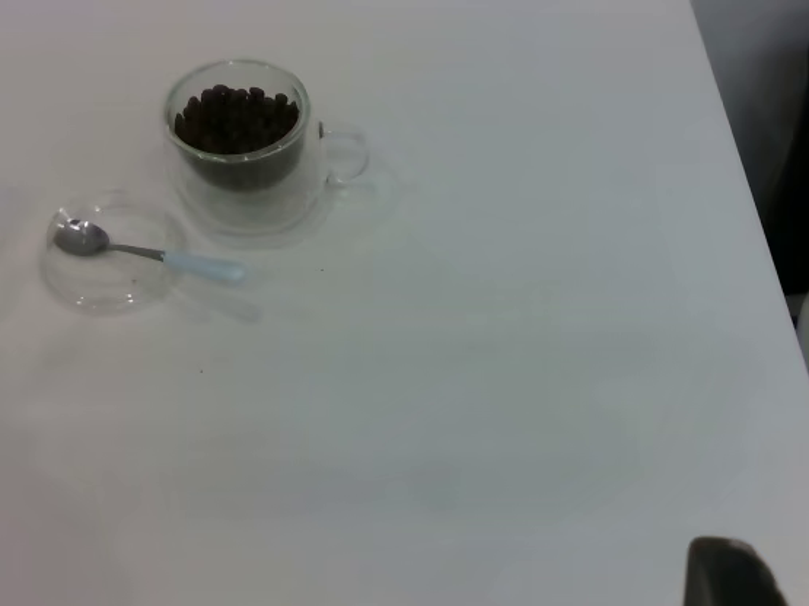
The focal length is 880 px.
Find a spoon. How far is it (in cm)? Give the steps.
Location: (82, 239)
Opposite edges: (56, 233), (245, 271)
Size in the image = √((245 - 56)² + (271 - 233)²) = 193 px
Real size ≈ 12.0 cm
Distance = focal length × real size / size in the image = 880 × 12.0 / 193 = 54.7 cm
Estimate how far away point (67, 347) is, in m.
0.53
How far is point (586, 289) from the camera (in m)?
0.58
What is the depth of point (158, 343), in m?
0.54
